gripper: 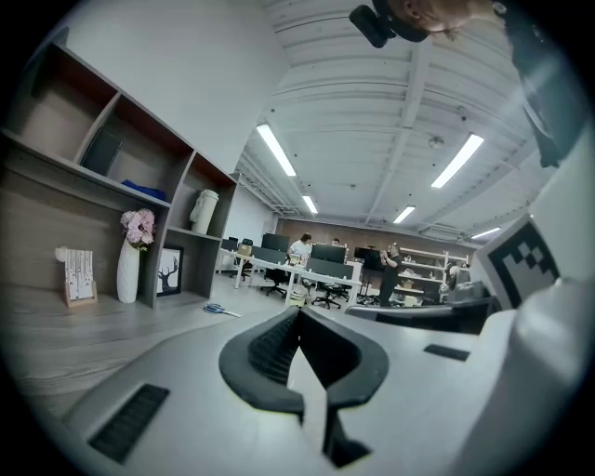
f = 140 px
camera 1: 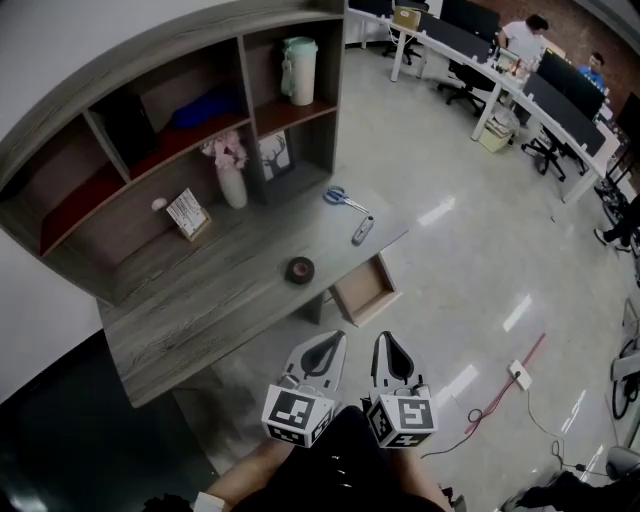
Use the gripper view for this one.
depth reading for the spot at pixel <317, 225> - 5.16 m.
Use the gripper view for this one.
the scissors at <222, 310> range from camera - 0.48 m.
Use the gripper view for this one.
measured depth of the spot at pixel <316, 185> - 3.49 m.
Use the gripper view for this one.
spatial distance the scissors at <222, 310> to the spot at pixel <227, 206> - 0.44 m.
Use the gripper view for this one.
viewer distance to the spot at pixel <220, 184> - 0.62 m.
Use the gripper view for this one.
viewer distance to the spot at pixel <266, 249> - 2.75 m.
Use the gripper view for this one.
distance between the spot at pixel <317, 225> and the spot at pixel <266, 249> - 2.87 m.
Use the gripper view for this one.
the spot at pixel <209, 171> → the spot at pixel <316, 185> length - 3.30 m.
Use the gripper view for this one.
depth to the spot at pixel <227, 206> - 0.59 m.
